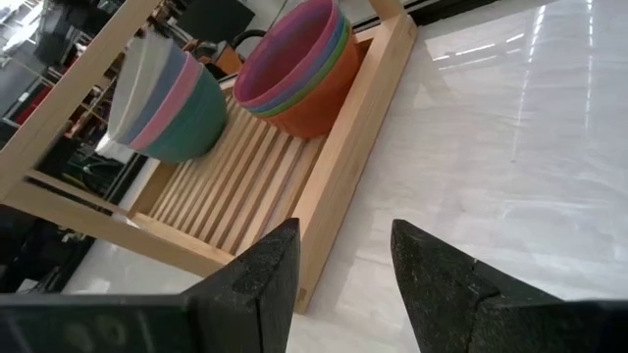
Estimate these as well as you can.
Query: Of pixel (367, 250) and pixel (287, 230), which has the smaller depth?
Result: pixel (287, 230)
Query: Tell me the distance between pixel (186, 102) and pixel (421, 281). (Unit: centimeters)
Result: about 37.3 cm
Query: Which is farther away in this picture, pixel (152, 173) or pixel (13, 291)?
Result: pixel (13, 291)
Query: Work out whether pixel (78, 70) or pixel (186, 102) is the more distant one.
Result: pixel (186, 102)
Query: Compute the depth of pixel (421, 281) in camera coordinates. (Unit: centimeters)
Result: about 8.6 cm
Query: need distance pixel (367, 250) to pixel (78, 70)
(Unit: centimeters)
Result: about 16.8 cm
